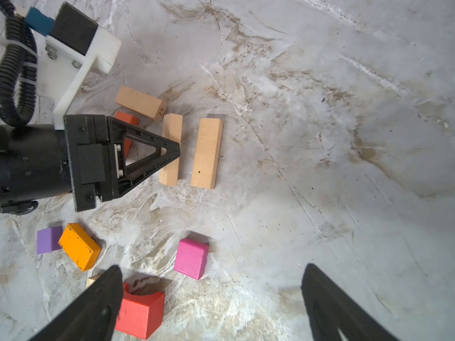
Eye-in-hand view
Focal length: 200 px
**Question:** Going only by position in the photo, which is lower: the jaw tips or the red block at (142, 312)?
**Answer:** The red block at (142, 312).

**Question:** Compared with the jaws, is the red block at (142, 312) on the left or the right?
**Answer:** Left.

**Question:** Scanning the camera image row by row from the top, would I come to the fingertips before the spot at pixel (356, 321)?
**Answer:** Yes.

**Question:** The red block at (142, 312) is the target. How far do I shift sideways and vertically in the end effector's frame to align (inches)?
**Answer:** 2.7 in to the left, then 5.0 in down.

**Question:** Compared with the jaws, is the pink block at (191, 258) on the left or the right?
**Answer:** Left.

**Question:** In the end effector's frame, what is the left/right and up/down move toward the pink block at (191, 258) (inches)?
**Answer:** 0.8 in to the left, then 3.6 in down.

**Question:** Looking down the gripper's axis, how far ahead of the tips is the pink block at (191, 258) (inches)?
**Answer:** 3.2 in.

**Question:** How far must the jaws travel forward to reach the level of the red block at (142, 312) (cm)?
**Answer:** 5.4 cm.

